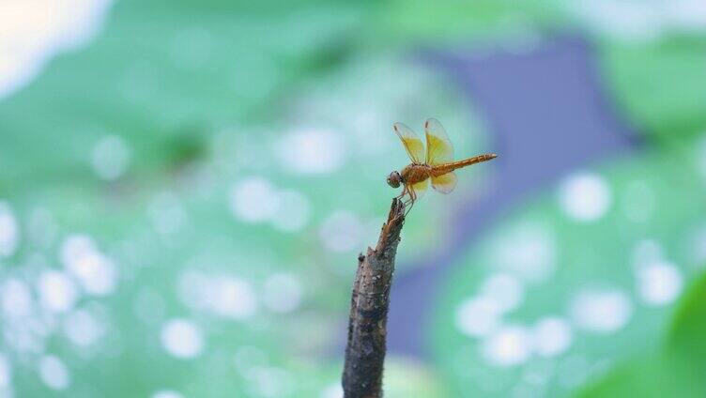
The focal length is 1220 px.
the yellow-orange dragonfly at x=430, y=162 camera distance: 31.6 cm
